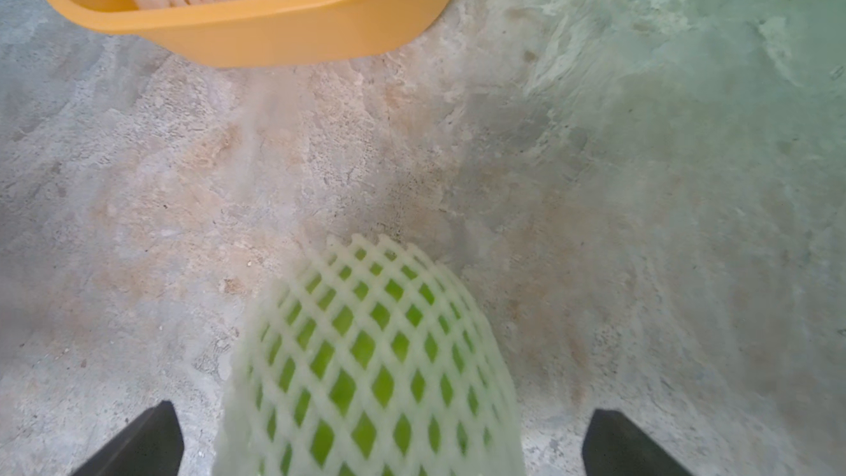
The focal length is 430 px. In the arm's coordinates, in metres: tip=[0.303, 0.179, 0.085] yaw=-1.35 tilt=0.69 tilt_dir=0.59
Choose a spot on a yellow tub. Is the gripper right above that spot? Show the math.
Yellow tub: at (362, 15)
Going straight down, the gripper lands at: (436, 358)
Gap right in the picture ≈ -0.015 m
Gap up in the picture ≈ 0.107 m
Picture right, in the arm's axes = (cos(yaw), sin(yaw)) = (cos(-1.35), sin(-1.35)) = (0.219, -0.976)
Picture up, in the arm's axes = (-sin(yaw), cos(yaw)) = (0.976, 0.219)
Move = gap right * picture right + gap up * picture up = -0.015 * (0.219, -0.976) + 0.107 * (0.976, 0.219) = (0.101, 0.038) m
New position = tip + move = (0.303, 0.179) + (0.101, 0.038) = (0.404, 0.217) m
Length of the move = sqrt(0.101^2 + 0.038^2) = 0.108 m
Lined up (within 0.02 m)? 0.108 >= 0.02, so no
